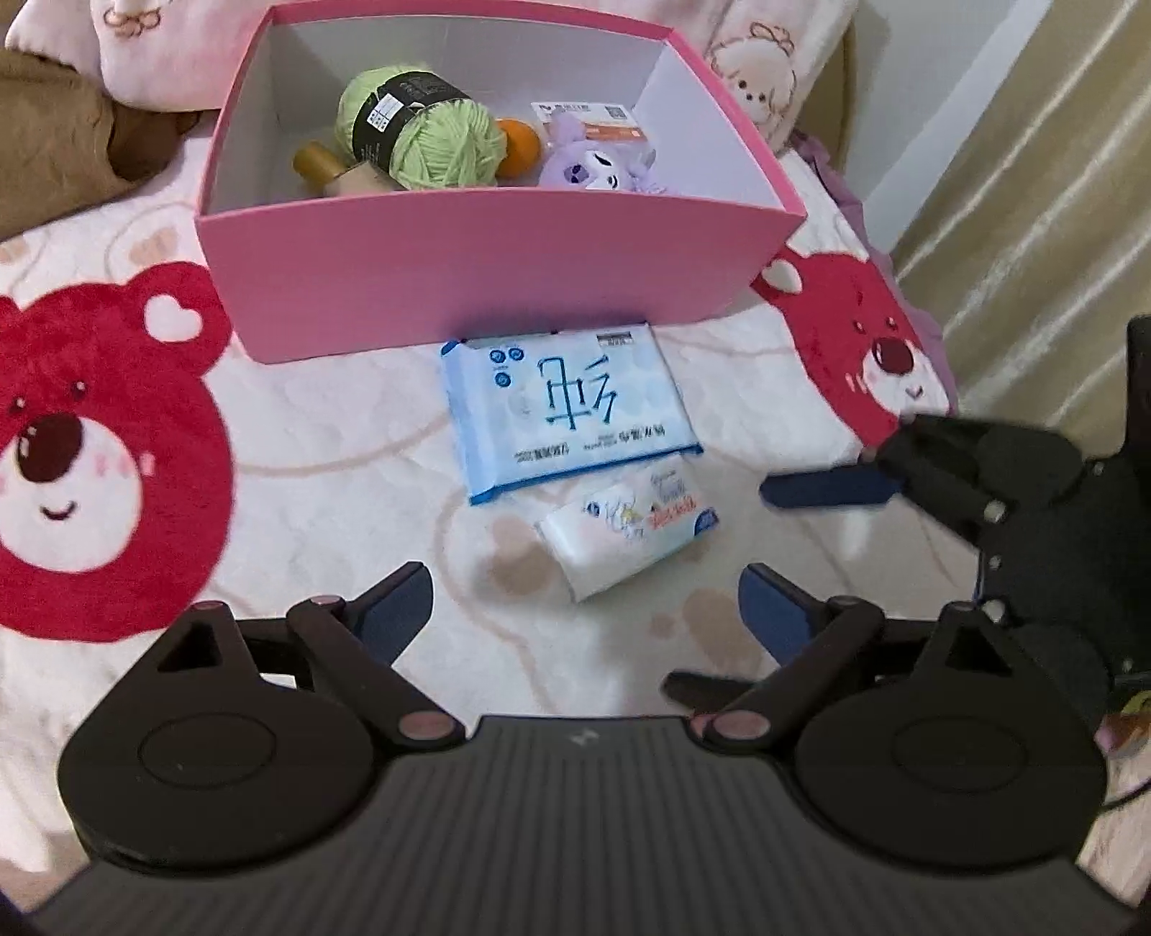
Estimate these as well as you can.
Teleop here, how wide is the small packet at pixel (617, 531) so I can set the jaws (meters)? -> 0.042 meters
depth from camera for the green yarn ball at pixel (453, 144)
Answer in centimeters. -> 25.3 centimeters
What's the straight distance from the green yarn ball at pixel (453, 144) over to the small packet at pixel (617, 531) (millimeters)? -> 222 millimeters
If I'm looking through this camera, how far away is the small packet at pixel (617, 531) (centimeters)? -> 24.6 centimeters
